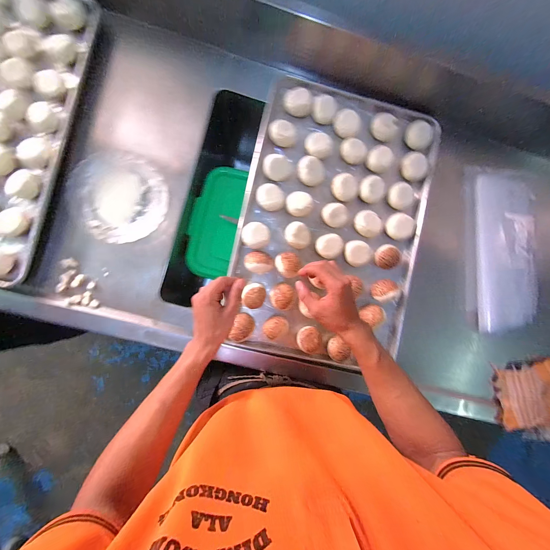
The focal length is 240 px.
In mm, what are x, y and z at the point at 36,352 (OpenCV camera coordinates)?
(-1373, 443, 1355)

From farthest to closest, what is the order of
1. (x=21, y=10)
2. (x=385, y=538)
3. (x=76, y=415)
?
(x=76, y=415)
(x=21, y=10)
(x=385, y=538)

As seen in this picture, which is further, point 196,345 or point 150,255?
point 150,255

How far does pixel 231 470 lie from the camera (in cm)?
24.4

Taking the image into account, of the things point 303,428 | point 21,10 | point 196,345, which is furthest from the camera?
point 21,10

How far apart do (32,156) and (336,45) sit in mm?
740

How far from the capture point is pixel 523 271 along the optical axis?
0.576 meters

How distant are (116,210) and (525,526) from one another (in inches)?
28.41

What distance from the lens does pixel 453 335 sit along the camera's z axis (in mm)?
630

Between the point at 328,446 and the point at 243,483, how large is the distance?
0.111m

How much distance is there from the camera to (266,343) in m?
0.511

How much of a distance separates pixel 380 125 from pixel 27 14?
2.529ft

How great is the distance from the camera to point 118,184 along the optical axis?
0.497 m

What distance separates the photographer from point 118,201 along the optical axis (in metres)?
0.501

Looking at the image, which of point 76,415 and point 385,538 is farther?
point 76,415

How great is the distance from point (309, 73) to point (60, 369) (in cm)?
188.5

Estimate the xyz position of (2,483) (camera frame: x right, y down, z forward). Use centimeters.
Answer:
(-137.5, 105.1, 118.6)

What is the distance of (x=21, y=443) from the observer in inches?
50.14

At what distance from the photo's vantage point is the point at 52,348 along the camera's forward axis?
1372 mm

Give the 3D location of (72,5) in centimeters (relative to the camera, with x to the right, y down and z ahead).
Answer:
(-41.5, -55.2, 48.2)

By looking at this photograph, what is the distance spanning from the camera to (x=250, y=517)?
196 mm

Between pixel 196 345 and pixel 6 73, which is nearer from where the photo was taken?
pixel 196 345

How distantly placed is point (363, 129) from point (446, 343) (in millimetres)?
603
